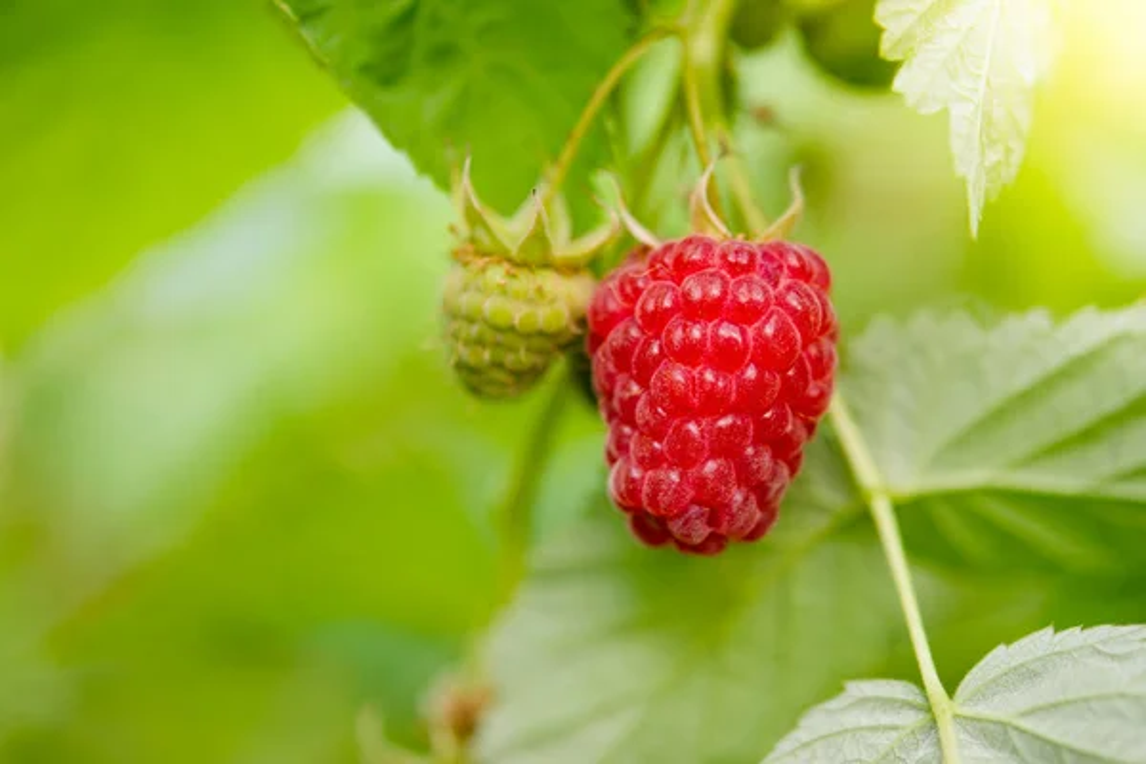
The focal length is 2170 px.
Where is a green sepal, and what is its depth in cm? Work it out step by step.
Pixel: (530, 230)
Endpoints: (459, 212), (606, 245)
Size in the image = √((606 - 459)² + (245 - 212)²) = 151 px
Actual size ≈ 1.2 cm
Distance from the camera = focal length · actual size / size in the image = 2170 · 1.2 / 151 = 17.2 cm
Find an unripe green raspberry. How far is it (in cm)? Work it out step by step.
Pixel: (514, 293)
Endpoints: (489, 396), (537, 195)
Size in the image = √((537 - 489)² + (396 - 195)²) = 207 px
Actual size ≈ 1.6 cm
Distance from the camera = focal length · actual size / size in the image = 2170 · 1.6 / 207 = 16.8 cm
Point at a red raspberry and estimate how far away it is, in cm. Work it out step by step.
Pixel: (711, 384)
Endpoints: (680, 549), (734, 239)
Size in the image = √((734 - 680)² + (549 - 239)²) = 315 px
Actual size ≈ 2.3 cm
Distance from the camera = focal length · actual size / size in the image = 2170 · 2.3 / 315 = 15.8 cm
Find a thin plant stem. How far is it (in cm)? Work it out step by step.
Pixel: (596, 107)
Endpoints: (543, 201), (654, 29)
Size in the image = √((654 - 543)² + (201 - 29)²) = 205 px
Actual size ≈ 1.6 cm
Distance from the camera = focal length · actual size / size in the image = 2170 · 1.6 / 205 = 16.9 cm
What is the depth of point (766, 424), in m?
0.158
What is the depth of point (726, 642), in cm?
18.9
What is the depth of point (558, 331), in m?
0.169
